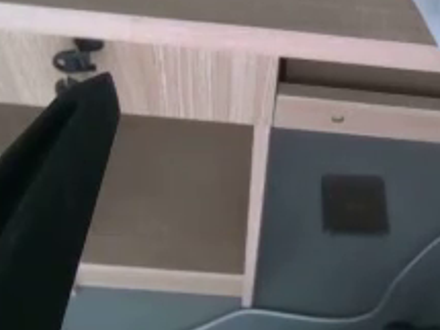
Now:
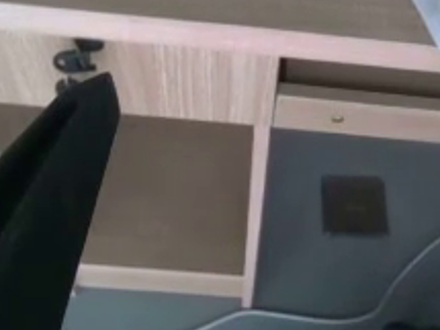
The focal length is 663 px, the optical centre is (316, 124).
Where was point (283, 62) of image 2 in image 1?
[283, 62]
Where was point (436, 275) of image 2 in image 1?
[437, 274]
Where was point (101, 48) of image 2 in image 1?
[100, 48]
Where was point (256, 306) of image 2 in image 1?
[256, 305]
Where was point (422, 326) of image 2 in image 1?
[422, 326]
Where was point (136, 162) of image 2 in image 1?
[135, 162]
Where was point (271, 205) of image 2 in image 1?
[271, 205]
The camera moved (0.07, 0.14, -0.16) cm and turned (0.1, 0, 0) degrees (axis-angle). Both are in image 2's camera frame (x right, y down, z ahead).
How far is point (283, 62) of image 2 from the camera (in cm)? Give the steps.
Match in image 1: (283, 62)
Lens distortion: small
Without the rotation = (283, 62) rotated by (-0.1, 0, 0) degrees = (283, 63)
Shift in y = 63 - 62 = 1 px, too small to triangulate
Estimated depth ≈ 54.4 cm
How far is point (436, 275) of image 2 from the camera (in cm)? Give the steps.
Match in image 1: (437, 274)
Lens distortion: small
Without the rotation = (437, 274) rotated by (-0.1, 0, 0) degrees = (437, 275)
Shift in x = 437 - 436 = 1 px, too small to triangulate
Estimated depth ≈ 113.5 cm
